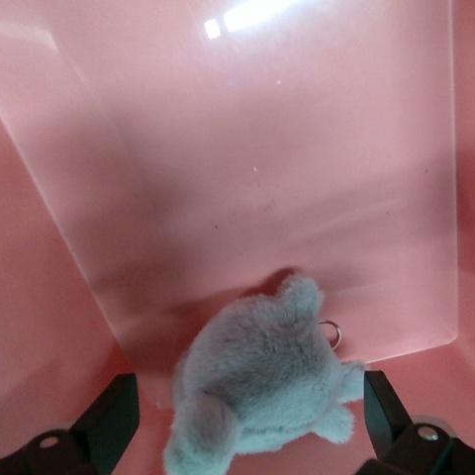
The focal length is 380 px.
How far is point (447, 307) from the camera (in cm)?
24.6
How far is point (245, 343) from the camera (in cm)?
17.5
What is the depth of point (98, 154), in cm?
18.8
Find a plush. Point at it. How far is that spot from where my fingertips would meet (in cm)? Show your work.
Where the fingertips would meet: pixel (251, 378), depth: about 16.4 cm
Plush: pixel (261, 381), depth: about 17.3 cm
Ahead = object depth - fingertip depth = 17.3 - 16.4 = 0.9 cm
Right of the fingertips: about 0.4 cm
Down from the fingertips: about 0.5 cm
Total distance = sqrt(ahead^2 + right^2 + down^2) = sqrt(0.9^2 + 0.4^2 + 0.5^2) = 1.1 cm
